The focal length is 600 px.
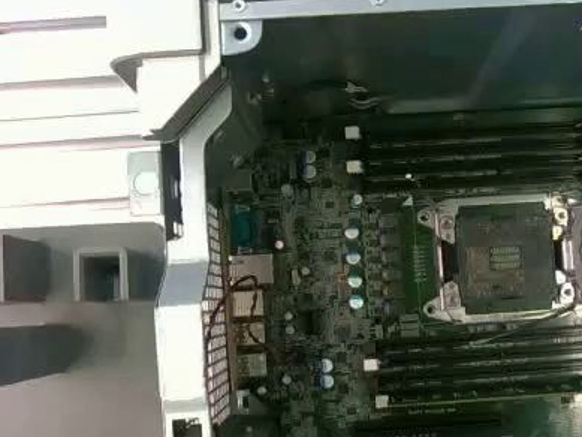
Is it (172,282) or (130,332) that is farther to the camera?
(130,332)

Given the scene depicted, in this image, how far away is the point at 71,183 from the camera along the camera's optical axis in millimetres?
396

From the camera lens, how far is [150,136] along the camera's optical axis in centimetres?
23.0

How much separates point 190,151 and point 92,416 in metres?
0.22

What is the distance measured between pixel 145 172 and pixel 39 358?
17.2 centimetres

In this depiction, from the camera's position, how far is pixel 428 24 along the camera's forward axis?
233 mm

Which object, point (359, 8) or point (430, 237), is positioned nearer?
point (359, 8)

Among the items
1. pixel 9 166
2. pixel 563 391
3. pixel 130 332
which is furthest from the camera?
pixel 9 166

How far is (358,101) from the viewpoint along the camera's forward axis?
345 millimetres

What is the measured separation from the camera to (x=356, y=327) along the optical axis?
35.1 cm

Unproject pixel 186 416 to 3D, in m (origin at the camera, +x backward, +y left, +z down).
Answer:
(-0.204, 0.036, 0.069)

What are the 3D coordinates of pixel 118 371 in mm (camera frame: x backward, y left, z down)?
(-371, 106, 95)

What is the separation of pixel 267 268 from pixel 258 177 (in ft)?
0.21

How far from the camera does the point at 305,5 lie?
0.726ft

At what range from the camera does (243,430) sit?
1.030ft

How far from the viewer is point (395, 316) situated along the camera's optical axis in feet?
1.15

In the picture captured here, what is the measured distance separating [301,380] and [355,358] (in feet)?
0.11

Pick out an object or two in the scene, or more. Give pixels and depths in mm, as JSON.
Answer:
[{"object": "socket", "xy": [500, 259], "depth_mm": 346}]
